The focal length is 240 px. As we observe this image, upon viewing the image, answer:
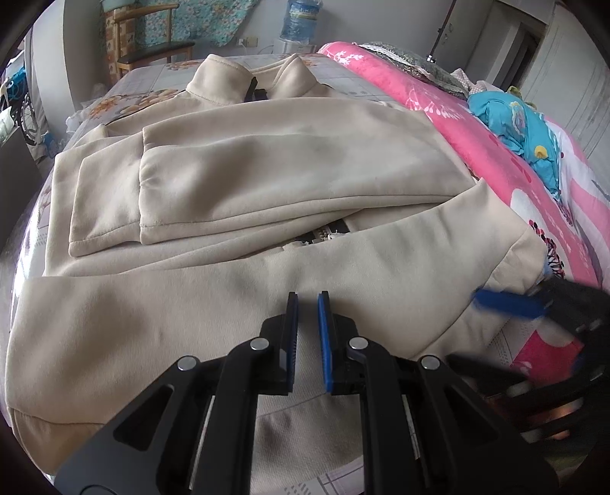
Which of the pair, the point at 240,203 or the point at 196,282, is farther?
the point at 240,203

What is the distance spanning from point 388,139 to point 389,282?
0.17 metres

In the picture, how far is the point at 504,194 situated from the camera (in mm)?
263

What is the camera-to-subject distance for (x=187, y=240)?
134 millimetres

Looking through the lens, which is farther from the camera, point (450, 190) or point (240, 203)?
point (450, 190)

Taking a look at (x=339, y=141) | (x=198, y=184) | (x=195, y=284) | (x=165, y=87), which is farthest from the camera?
(x=165, y=87)

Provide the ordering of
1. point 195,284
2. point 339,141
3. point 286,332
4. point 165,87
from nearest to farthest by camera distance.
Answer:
point 286,332, point 195,284, point 339,141, point 165,87

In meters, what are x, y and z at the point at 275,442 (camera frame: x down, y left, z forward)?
(0.093, 0.015, 0.079)

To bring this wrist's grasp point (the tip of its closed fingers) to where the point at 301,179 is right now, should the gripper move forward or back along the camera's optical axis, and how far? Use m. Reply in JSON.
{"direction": "forward", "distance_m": 0.039}

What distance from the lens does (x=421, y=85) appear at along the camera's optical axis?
0.47 m

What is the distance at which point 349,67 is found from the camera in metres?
0.54

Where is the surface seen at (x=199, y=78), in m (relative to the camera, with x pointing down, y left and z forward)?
(-0.205, 0.134, 0.216)

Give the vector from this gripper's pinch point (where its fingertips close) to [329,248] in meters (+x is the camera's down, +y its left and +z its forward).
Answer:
(-0.032, -0.014, 0.012)

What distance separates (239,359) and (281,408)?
46 mm

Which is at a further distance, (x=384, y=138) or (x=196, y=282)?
(x=384, y=138)

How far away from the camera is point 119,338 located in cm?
8.7

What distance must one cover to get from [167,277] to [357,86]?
0.47 m

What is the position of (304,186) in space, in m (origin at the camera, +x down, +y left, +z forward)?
(-0.040, 0.002, 0.162)

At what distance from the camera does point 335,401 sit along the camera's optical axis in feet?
0.32

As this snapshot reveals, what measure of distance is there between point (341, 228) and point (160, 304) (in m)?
0.13

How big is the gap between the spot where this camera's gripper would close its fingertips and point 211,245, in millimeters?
66

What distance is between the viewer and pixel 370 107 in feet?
0.89

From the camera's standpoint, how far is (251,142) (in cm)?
18.4

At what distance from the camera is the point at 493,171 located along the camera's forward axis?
0.28 meters

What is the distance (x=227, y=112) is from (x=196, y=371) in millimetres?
222

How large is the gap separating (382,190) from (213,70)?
0.25 m

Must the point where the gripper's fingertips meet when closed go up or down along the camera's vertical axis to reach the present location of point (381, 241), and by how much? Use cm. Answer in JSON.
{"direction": "up", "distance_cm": 3.6}
